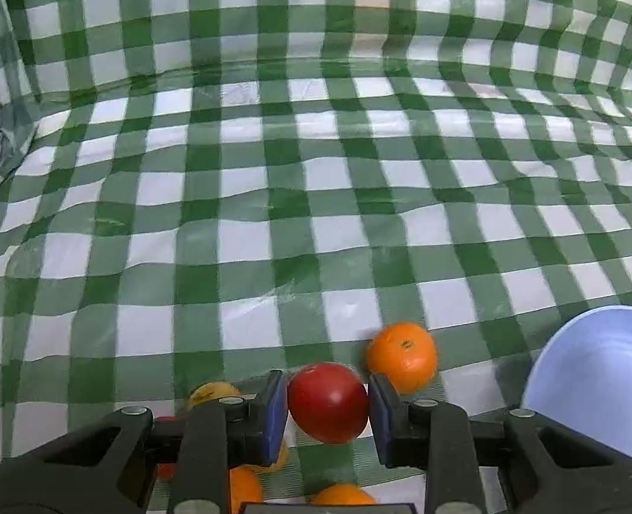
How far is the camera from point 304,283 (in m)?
0.272

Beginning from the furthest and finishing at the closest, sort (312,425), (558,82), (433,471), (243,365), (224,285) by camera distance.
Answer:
(558,82)
(224,285)
(243,365)
(312,425)
(433,471)

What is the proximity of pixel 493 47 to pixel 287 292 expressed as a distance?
1.176 feet

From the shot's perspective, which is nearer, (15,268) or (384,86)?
(15,268)

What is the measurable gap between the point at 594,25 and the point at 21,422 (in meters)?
0.641

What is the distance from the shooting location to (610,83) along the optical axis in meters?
0.454

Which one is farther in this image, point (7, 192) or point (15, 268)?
point (7, 192)

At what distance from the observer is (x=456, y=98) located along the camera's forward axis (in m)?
0.400

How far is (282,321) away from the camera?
25.6cm

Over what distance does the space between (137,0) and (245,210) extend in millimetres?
228

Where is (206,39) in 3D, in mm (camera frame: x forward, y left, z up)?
(366, 101, 201)

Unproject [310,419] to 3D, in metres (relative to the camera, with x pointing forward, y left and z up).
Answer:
(0.142, 0.002, -0.054)

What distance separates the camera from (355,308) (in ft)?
0.873

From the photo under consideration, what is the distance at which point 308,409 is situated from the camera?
0.142 meters

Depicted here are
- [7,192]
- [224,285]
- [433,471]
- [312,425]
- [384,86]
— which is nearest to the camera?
[433,471]

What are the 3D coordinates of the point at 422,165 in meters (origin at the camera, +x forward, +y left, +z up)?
(0.347, -0.086, 0.075)

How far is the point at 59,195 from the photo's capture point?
29.9 centimetres

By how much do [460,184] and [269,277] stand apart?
174 mm

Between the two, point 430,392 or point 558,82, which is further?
point 558,82

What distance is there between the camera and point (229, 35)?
1.211 feet

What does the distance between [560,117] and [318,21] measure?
0.265 metres

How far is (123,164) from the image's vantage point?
12.70 inches

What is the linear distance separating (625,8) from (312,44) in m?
0.385
